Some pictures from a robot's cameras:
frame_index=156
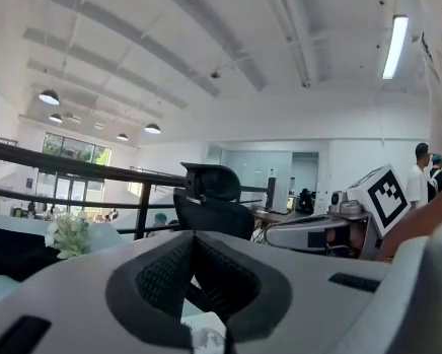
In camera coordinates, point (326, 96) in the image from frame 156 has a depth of 2.9 metres.
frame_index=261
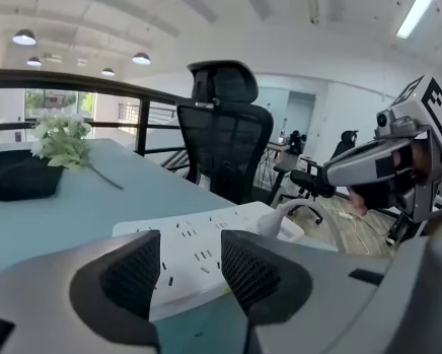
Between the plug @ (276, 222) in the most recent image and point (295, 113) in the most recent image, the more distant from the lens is point (295, 113) in the most recent image.
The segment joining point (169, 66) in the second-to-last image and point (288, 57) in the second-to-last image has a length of 2.7 metres.
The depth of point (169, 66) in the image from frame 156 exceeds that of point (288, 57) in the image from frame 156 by 0.5 metres.
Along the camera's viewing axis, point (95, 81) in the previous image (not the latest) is 3.2 metres out.
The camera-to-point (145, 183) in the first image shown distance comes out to 1.0 metres.
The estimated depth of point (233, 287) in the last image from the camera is 0.1 metres.
